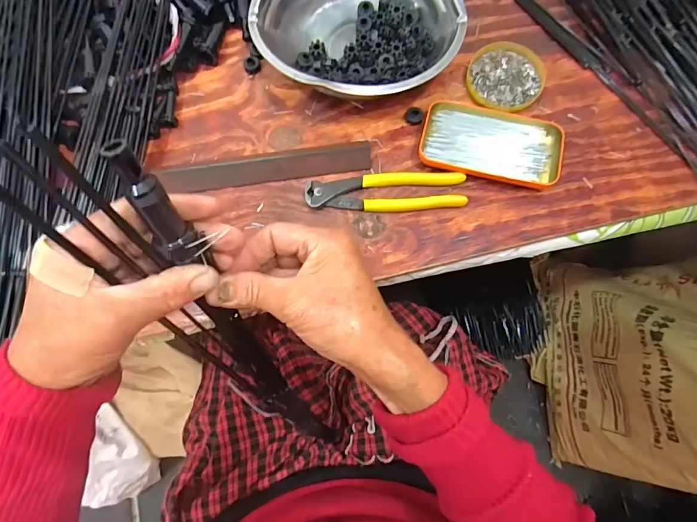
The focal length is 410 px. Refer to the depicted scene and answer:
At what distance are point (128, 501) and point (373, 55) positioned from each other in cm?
122.0

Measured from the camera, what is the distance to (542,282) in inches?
44.20

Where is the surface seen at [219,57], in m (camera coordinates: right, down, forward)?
(-0.155, -0.245, 0.487)

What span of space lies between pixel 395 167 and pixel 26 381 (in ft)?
1.18

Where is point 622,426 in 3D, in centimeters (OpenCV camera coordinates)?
(57.5, 34.7, 85.1)

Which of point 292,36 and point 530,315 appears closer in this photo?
point 292,36

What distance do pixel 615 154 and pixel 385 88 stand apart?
0.26 metres

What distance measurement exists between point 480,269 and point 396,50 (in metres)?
0.67

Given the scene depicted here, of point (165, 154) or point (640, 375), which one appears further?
point (640, 375)

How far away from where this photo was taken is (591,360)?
0.93 meters

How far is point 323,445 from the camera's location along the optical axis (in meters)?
0.53

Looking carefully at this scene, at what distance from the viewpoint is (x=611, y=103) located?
454 millimetres

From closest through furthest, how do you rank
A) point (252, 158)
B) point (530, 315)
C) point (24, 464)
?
point (24, 464) → point (252, 158) → point (530, 315)

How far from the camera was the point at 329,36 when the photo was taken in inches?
18.95

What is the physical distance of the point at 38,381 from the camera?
0.21 metres

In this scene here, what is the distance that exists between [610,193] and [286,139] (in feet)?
1.17

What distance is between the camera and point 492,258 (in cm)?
44.6

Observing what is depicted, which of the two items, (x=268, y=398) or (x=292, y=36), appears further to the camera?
(x=292, y=36)

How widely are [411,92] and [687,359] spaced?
2.230ft

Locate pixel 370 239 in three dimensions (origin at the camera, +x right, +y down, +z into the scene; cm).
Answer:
(2.3, -2.2, 42.2)

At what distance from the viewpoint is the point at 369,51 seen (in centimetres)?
46.4

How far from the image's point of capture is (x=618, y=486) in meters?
1.03

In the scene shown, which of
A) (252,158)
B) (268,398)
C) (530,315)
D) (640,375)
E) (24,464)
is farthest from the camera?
(530,315)
